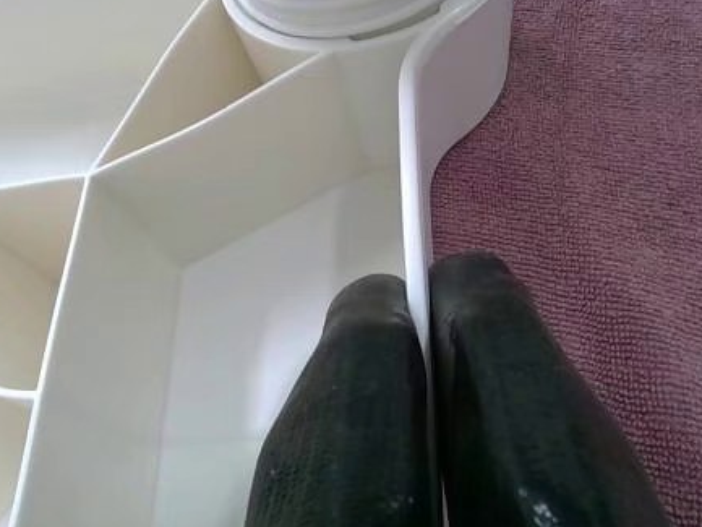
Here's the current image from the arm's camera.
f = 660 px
Which is nearer to the camera, would you say: the spot at pixel 370,182 or the spot at pixel 644,354?
The spot at pixel 644,354
Which is nearer to the camera, would you say: the spot at pixel 574,62 or the spot at pixel 269,112?
The spot at pixel 269,112
The spot at pixel 519,91 — depth?
0.164 metres
Distance of the spot at pixel 180,274 from the lens?
0.160 metres
Tell me how far into the scene the spot at pixel 222,344 sits, measured from the camera.
0.148 metres
Next, the distance between the spot at pixel 222,344 and the spot at pixel 269,112.
0.052 metres
